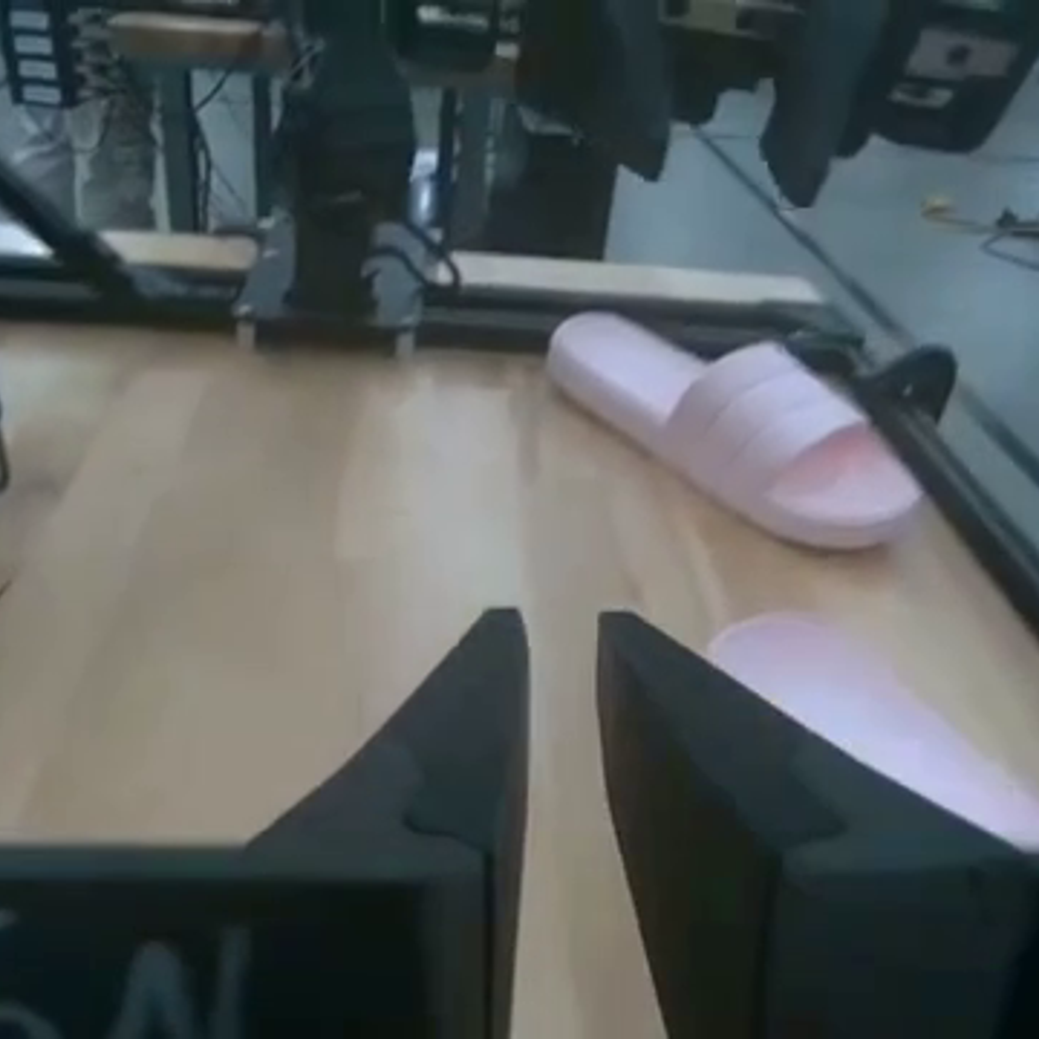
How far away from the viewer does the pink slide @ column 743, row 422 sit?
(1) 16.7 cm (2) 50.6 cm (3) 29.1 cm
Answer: 2
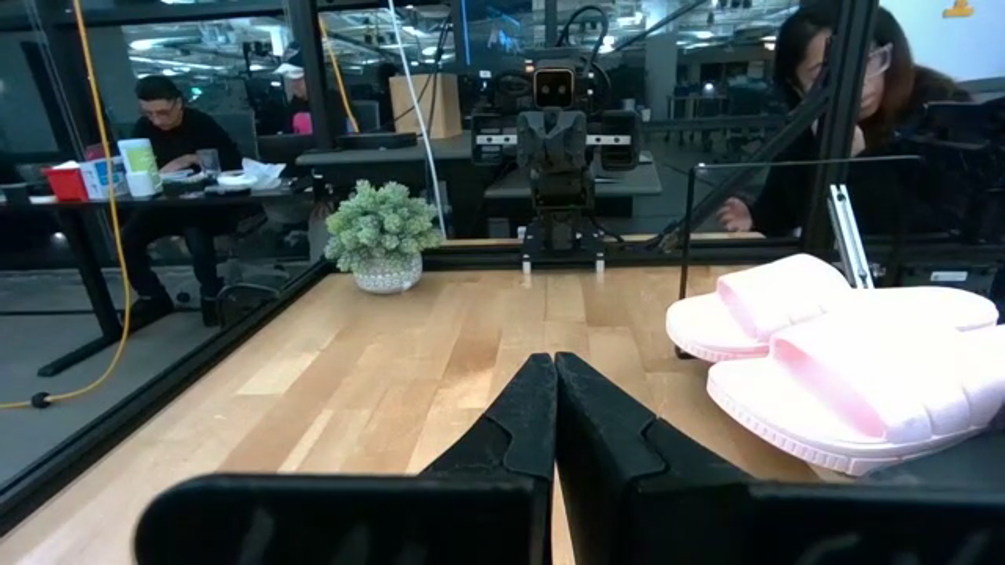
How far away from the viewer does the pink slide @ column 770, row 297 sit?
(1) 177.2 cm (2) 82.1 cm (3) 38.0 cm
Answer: 3
